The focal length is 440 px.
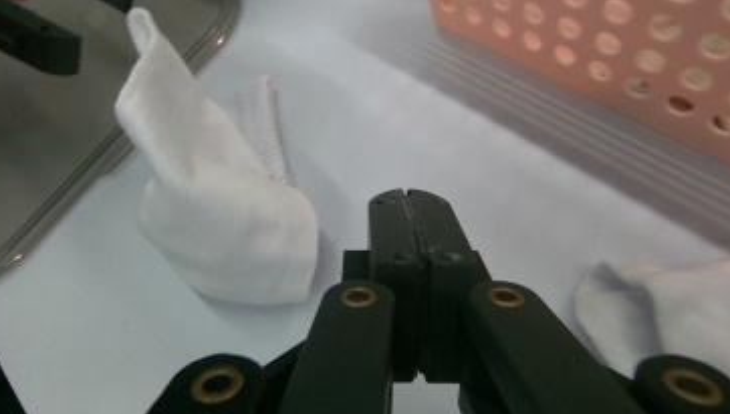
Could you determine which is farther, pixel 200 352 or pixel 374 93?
pixel 374 93

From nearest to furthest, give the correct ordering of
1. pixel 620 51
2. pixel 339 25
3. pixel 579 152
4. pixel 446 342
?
pixel 446 342, pixel 620 51, pixel 579 152, pixel 339 25

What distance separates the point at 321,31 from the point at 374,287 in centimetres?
20.7

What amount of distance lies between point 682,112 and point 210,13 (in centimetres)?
25.8

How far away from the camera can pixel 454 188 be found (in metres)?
0.19

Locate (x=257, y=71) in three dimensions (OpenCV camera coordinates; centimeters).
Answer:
(-6.1, -7.6, 24.7)

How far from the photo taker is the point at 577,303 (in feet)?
0.52

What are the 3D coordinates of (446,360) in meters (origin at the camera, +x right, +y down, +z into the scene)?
(0.015, 0.028, 0.080)

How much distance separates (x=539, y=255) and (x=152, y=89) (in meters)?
0.15

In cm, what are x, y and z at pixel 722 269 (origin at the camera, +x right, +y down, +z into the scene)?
(11.6, 2.0, 14.0)

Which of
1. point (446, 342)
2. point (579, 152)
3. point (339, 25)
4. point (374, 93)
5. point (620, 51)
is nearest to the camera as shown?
point (446, 342)

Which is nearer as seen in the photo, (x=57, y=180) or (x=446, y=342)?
(x=446, y=342)

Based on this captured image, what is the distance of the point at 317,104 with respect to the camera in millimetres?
226

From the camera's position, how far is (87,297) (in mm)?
219

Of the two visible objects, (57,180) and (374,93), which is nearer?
(374,93)

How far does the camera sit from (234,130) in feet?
0.66

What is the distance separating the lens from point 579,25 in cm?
15.5

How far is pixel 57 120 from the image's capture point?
275 mm

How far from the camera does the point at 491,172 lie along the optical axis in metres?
0.19

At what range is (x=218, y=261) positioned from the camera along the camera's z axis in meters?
0.16

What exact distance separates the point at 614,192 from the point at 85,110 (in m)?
0.29

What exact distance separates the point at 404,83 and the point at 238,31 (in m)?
0.12

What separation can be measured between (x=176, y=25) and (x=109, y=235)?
0.14 m
